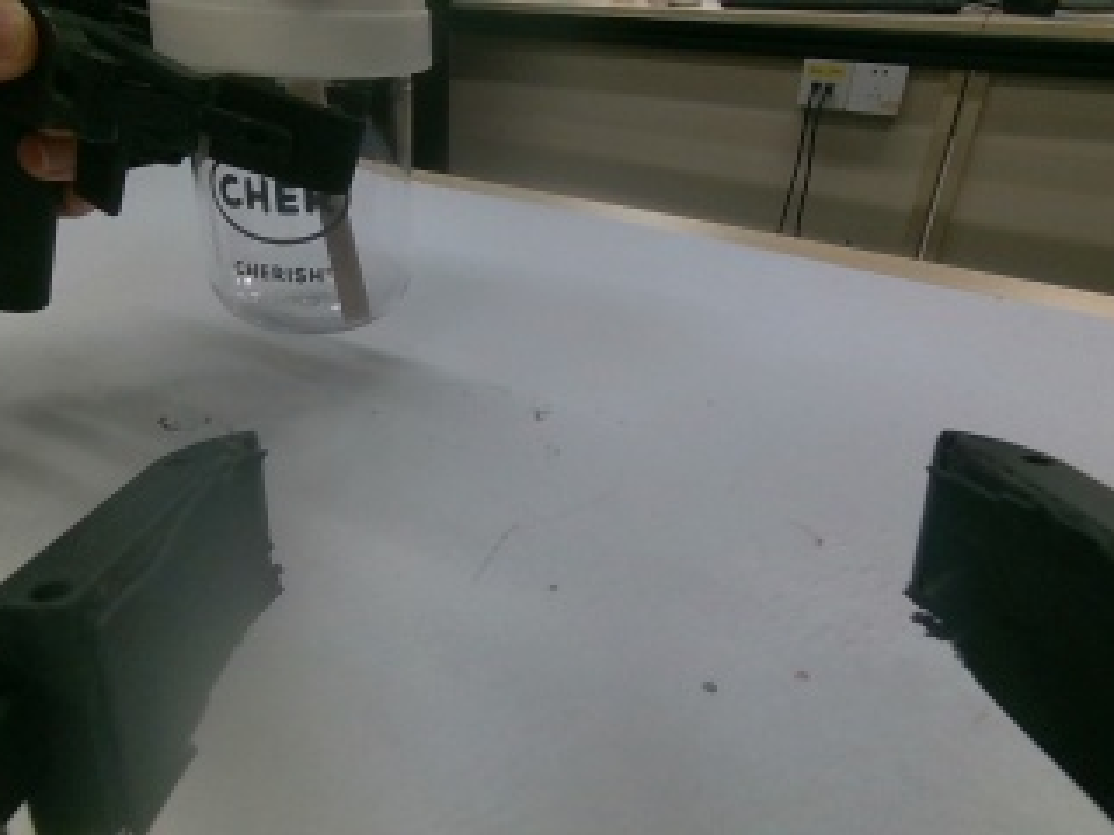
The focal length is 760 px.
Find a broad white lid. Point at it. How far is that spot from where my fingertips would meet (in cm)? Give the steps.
Where the fingertips would meet: pixel (584, 460), depth ≈ 11.2 cm
Broad white lid: pixel (283, 40), depth ≈ 21.2 cm
Ahead = object depth - fingertip depth = 21.2 - 11.2 = 10.0 cm
Right of the fingertips ≈ -7.6 cm
Down from the fingertips ≈ -11.2 cm
Distance = √(ahead² + right² + down²) = √(10.0² + (-7.6)² + (-11.2)²) = 16.8 cm
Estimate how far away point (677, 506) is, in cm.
22.5
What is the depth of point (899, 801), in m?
0.145
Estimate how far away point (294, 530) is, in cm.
21.4
